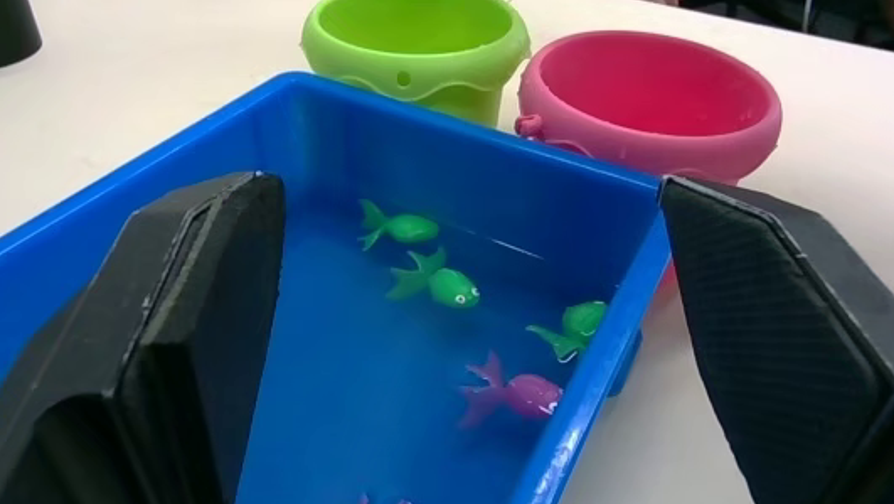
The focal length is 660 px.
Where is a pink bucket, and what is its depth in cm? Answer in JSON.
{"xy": [652, 103], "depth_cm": 35.2}
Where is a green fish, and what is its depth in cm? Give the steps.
Position in the image: (450, 289)
Edge pixels: (393, 270), (469, 281)
Span in the image = sqrt((469 - 393)^2 + (281 - 270)^2) = 77 px
Physical span ≈ 3.7 cm
Depth = focal length * physical span / span in the image = 660 * 3.7 / 77 = 31.7 cm
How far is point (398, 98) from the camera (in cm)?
31.6
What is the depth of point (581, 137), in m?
0.283
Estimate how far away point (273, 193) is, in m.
0.090
